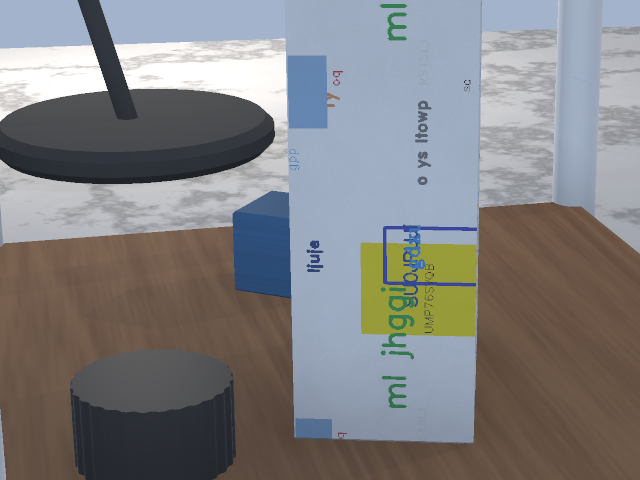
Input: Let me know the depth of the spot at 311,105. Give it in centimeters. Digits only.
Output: 49.6
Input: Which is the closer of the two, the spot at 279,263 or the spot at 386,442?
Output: spot at 386,442
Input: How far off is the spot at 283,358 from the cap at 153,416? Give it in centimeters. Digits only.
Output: 11.6
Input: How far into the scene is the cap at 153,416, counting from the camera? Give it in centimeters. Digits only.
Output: 48.9
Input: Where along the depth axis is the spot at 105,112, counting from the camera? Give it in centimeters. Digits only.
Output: 94.7
